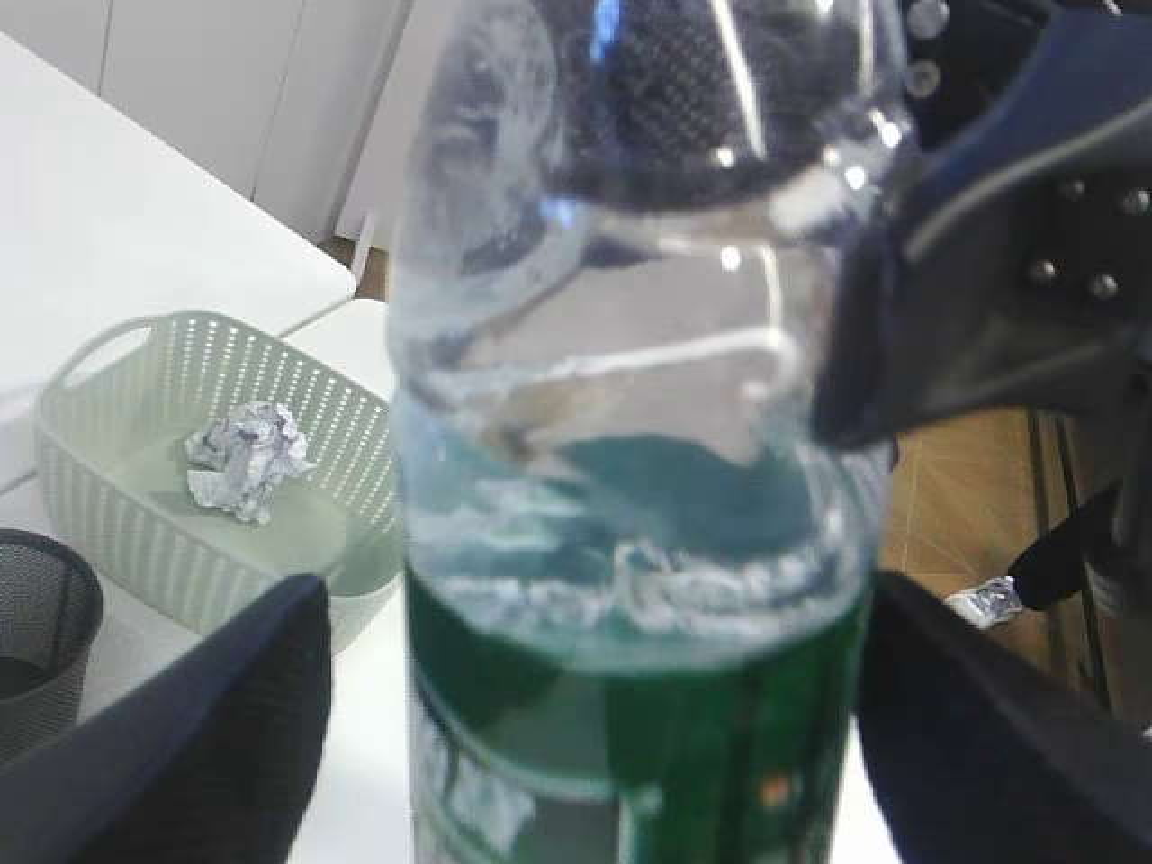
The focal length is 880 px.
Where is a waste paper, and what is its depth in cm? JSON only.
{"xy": [247, 459], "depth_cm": 53.4}
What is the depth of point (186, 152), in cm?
132.3
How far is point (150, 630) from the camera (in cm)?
48.8
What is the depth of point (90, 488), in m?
0.444
